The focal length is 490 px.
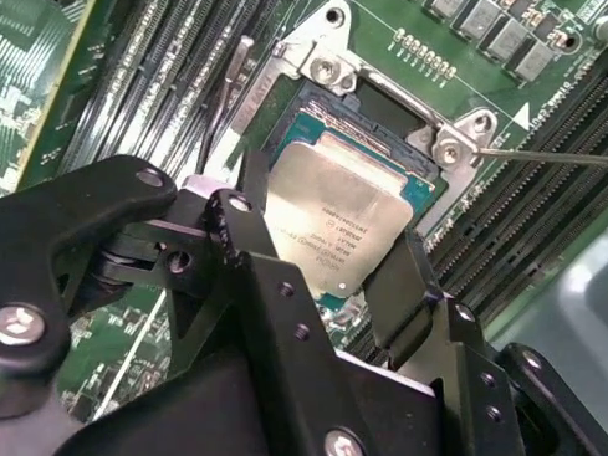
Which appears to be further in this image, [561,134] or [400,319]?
[561,134]

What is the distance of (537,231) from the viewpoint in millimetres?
172

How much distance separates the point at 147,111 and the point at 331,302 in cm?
8.2

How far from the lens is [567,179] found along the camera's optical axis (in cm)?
16.5

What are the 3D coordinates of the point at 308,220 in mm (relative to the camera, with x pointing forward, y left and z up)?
(142, -1, 2)

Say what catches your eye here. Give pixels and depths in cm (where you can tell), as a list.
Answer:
- thin lever rod (581, 157)
- socket (282, 126): 15.2 cm
- cpu (352, 213): 14.1 cm

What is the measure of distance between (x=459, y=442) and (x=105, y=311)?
0.147 meters

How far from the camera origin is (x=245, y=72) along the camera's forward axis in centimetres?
14.6

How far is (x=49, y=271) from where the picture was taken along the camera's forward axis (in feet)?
0.226

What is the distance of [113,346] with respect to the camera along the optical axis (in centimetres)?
19.2

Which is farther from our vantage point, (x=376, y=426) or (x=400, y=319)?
(x=400, y=319)

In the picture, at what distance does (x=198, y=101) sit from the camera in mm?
149

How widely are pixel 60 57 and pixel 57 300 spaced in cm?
10.5

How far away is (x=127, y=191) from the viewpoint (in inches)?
3.77

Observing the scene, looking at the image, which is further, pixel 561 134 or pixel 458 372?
pixel 561 134

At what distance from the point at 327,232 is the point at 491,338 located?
0.304 ft

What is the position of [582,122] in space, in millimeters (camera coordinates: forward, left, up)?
(155, -87, 33)

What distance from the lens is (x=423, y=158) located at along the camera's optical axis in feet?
0.518
